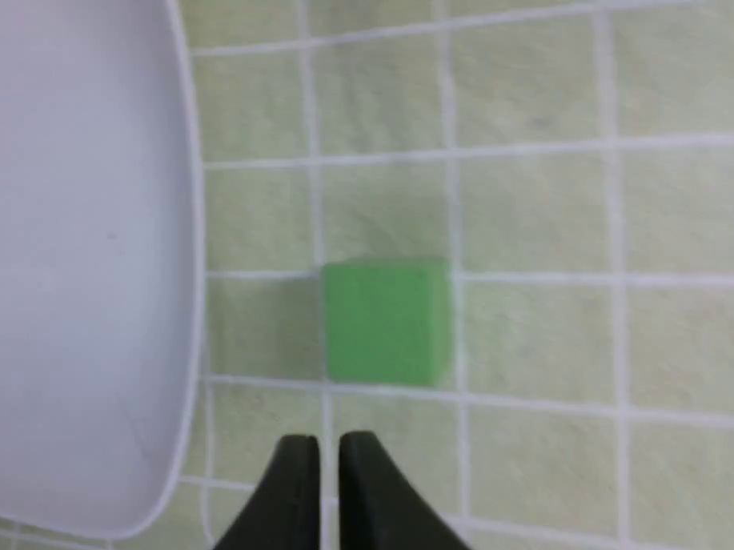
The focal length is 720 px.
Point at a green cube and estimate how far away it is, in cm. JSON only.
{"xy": [385, 295], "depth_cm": 21.9}
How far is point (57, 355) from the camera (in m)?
0.303
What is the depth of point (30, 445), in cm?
31.2
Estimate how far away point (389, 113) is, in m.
0.251
